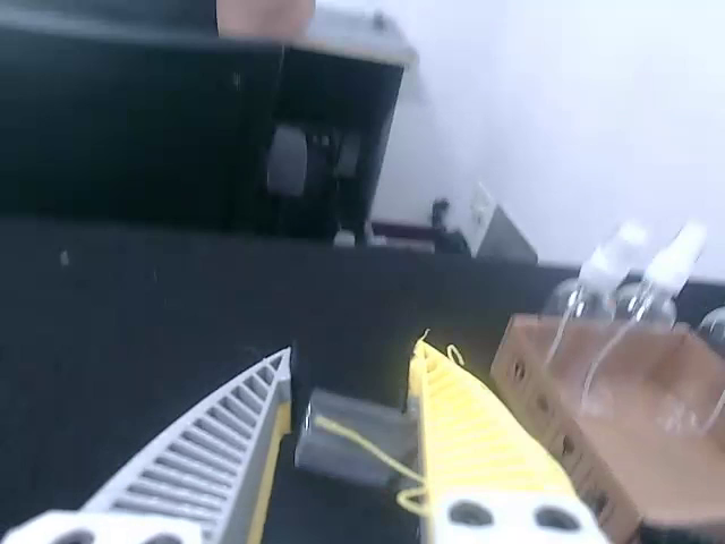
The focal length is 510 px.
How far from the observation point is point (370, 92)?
1.582 metres

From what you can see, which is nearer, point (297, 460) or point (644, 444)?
point (297, 460)

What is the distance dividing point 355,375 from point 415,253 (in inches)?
7.74

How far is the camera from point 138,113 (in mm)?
641

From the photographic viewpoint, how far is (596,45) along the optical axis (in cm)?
103.8

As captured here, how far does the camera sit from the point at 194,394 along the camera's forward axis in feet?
1.107

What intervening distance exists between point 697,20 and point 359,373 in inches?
32.88

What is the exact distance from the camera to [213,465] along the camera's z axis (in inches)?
3.36

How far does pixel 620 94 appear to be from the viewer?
97.2 centimetres

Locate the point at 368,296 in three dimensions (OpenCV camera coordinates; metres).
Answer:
(0.018, 0.027, 0.460)

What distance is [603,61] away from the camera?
1.019 meters

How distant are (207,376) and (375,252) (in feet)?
0.756

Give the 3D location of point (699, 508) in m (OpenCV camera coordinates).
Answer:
(0.224, 0.154, 0.325)

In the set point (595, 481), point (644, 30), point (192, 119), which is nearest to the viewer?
point (595, 481)

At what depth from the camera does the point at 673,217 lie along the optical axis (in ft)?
2.786

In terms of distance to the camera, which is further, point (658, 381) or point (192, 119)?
point (192, 119)

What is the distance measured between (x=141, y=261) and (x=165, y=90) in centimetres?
28.5

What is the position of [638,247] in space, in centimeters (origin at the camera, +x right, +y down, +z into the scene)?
(16.4, -1.0, 29.2)

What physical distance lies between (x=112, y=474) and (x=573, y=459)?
0.262 metres

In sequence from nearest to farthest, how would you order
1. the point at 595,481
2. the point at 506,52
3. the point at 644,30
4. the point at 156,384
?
1. the point at 595,481
2. the point at 156,384
3. the point at 644,30
4. the point at 506,52

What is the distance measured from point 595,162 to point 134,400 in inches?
39.12

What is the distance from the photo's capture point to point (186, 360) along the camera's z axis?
361 mm

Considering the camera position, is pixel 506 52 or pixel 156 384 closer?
pixel 156 384
